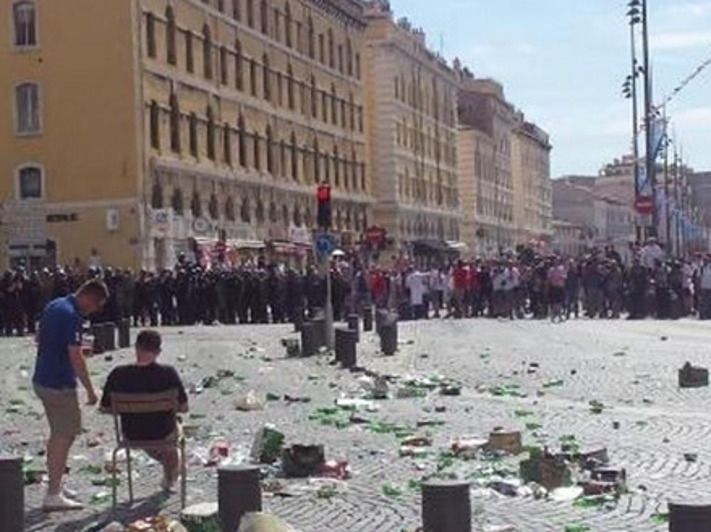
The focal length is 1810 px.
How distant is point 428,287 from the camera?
51.5 metres

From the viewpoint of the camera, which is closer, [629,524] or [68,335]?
[629,524]

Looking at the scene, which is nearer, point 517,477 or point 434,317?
point 517,477

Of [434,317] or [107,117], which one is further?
[107,117]

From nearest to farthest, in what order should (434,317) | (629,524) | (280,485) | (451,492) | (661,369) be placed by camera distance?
(451,492) → (629,524) → (280,485) → (661,369) → (434,317)

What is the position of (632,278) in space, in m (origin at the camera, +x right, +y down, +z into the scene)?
(7.25, 0.34, 48.00)

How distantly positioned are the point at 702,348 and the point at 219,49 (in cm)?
4441

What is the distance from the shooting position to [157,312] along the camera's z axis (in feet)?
160

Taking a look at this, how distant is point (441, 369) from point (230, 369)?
3.14m

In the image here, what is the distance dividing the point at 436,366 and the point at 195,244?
39109mm

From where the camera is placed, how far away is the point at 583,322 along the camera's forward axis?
44.6 m

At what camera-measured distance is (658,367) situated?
25955 millimetres

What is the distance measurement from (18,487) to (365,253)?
57.0 meters

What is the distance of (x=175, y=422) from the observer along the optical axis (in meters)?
13.0

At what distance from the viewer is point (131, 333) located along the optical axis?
41.1 m

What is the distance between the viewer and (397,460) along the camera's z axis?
1524 centimetres

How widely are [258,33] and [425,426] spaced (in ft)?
203

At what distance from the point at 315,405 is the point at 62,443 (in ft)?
25.1

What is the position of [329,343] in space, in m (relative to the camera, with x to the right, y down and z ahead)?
(-0.45, 1.33, 31.05)

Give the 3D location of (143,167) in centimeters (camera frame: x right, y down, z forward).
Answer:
(-730, -340, 6184)

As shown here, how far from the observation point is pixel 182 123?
66894 millimetres

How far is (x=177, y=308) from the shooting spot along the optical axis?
48.4 meters

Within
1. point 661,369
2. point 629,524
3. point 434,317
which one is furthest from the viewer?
point 434,317
